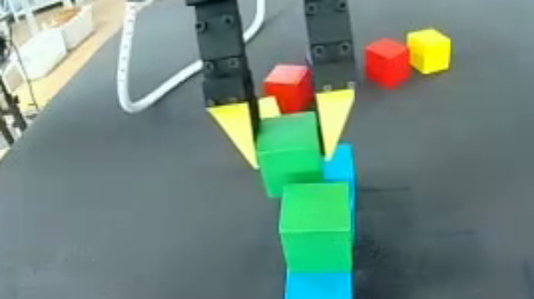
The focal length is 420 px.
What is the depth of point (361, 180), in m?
0.279
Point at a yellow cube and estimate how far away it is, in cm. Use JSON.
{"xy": [427, 44], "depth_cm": 35.3}
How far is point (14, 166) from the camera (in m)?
0.334
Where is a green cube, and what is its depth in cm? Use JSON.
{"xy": [317, 228], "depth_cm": 17.4}
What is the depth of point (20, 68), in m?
2.260
